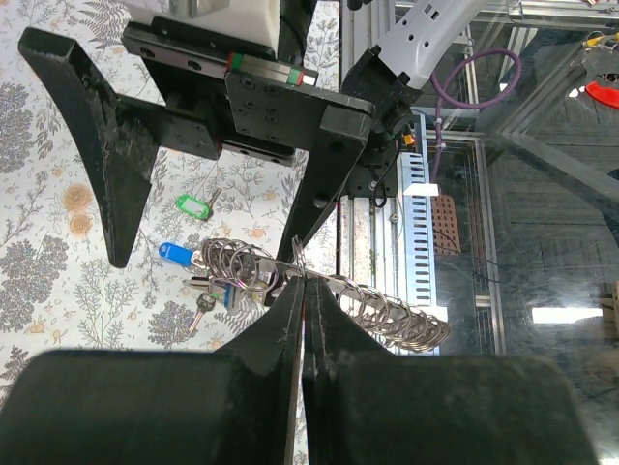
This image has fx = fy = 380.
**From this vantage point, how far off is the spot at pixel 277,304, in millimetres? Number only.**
109

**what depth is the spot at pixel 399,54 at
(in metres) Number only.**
0.408

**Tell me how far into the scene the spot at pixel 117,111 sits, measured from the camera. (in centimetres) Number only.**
17.9

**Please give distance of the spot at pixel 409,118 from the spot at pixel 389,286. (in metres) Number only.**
0.215

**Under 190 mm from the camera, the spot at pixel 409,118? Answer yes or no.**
No

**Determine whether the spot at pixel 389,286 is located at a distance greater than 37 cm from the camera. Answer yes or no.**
Yes

